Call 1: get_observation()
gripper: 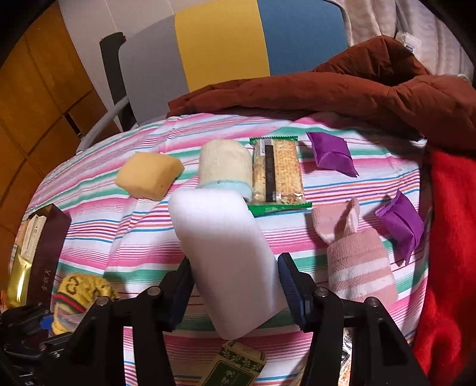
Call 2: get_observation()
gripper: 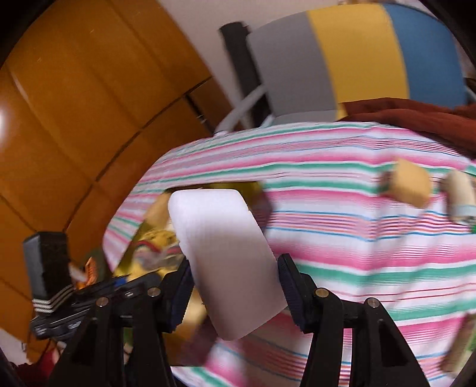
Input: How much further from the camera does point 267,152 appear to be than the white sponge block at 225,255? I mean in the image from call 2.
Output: Point 267,152 sits 0.283 m further back.
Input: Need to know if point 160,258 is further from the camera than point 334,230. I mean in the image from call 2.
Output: Yes
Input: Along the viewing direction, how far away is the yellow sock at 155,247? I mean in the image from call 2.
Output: I'd say 0.300 m.
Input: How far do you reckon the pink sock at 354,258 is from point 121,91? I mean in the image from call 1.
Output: That's roughly 1.240 m.
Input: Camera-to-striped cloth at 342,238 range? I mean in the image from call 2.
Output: Estimated at 0.197 m.
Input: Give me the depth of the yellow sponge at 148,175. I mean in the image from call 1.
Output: It's 0.184 m away.
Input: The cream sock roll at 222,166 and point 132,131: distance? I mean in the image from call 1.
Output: Estimated: 0.326 m.
